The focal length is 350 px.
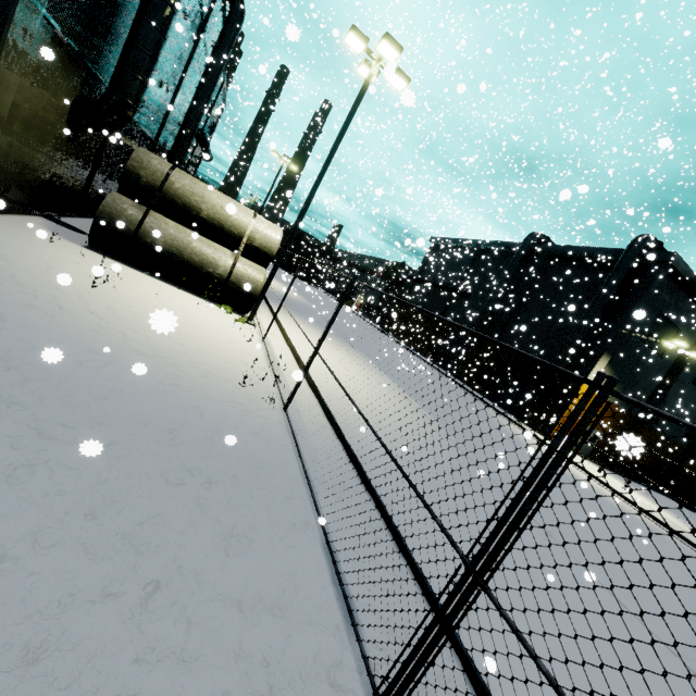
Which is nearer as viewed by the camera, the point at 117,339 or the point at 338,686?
the point at 338,686

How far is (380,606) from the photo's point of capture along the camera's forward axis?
372 centimetres

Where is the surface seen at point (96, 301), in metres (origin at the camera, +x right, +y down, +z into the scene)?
(-5.42, -1.00, 7.49)

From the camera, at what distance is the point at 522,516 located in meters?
2.39

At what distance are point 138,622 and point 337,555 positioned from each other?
2162 millimetres

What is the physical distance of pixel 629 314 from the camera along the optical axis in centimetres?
2528

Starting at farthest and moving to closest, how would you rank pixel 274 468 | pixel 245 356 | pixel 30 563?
pixel 245 356 > pixel 274 468 > pixel 30 563

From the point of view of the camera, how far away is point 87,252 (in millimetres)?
10680

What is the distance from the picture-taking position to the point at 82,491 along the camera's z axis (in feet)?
10.5

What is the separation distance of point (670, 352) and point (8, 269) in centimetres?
4034

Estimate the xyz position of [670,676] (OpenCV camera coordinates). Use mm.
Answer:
(4644, 4738, 5012)

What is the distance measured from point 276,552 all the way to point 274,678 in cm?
114

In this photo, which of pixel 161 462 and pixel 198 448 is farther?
pixel 198 448

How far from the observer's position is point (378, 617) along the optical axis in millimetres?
3578

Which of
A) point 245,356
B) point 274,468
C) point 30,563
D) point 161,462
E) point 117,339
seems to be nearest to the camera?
point 30,563

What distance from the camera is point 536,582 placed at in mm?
5590

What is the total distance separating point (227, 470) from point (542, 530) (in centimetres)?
733

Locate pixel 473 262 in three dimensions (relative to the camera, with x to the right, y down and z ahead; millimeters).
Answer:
(15509, -10541, 42969)

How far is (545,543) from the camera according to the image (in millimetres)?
7281

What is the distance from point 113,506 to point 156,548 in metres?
0.60

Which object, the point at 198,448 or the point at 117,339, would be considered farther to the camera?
the point at 117,339

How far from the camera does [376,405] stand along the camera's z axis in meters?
10.7

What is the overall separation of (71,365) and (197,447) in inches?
85.8
